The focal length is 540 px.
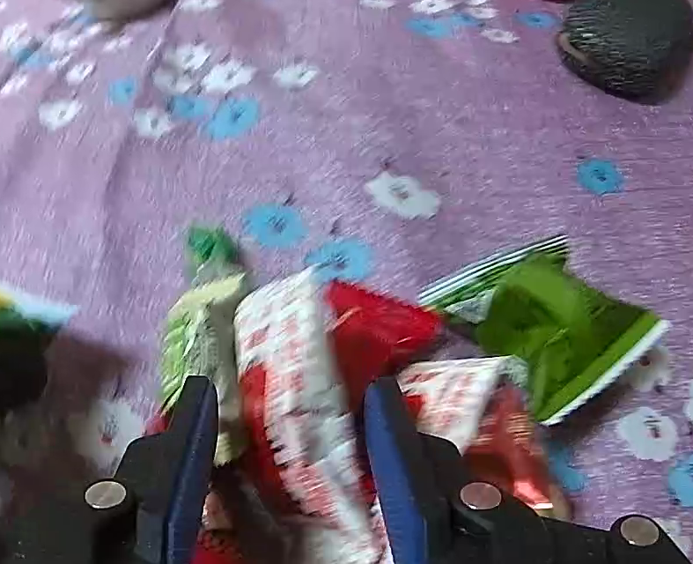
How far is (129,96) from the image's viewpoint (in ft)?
0.85

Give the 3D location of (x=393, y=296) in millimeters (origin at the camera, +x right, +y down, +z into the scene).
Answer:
(16, 5, 180)

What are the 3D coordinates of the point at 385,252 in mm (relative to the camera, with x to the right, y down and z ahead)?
(14, -10, 191)

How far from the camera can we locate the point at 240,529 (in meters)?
0.12

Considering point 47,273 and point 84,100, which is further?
point 84,100

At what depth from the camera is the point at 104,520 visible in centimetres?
6.5

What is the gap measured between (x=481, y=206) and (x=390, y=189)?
0.119 ft

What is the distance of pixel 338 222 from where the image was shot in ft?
0.66

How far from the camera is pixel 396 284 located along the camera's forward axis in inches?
7.21

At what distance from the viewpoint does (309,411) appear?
11.4 cm

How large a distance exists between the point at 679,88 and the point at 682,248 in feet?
0.42

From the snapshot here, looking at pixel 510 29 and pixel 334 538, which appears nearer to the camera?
pixel 334 538

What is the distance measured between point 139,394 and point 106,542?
103 mm

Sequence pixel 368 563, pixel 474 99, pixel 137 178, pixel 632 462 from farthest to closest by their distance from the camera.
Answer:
pixel 474 99 → pixel 137 178 → pixel 632 462 → pixel 368 563

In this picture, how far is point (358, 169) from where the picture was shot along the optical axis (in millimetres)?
217

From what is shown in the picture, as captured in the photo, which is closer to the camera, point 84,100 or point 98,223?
point 98,223

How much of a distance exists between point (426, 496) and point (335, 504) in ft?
0.12

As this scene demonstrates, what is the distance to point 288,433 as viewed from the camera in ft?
0.37

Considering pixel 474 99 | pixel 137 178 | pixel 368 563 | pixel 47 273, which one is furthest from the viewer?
pixel 474 99

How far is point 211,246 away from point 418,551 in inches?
5.34

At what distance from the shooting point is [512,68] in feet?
0.86

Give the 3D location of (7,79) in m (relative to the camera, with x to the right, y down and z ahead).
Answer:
(-0.221, -0.132, 0.286)

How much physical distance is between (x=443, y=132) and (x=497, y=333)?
110mm
